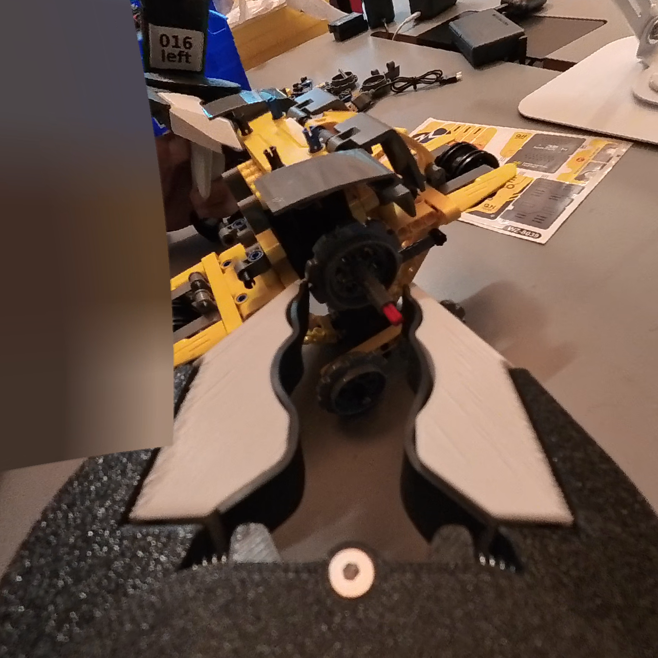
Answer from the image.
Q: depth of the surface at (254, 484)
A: Its depth is about 6.8 cm.
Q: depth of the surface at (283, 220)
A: Its depth is about 14.2 cm.
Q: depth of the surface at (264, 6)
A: Its depth is about 76.5 cm.
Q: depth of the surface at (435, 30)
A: Its depth is about 57.0 cm.
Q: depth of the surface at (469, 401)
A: Its depth is about 8.2 cm.
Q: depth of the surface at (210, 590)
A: Its depth is about 5.2 cm.
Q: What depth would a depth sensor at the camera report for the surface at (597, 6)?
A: Around 44.4 cm.
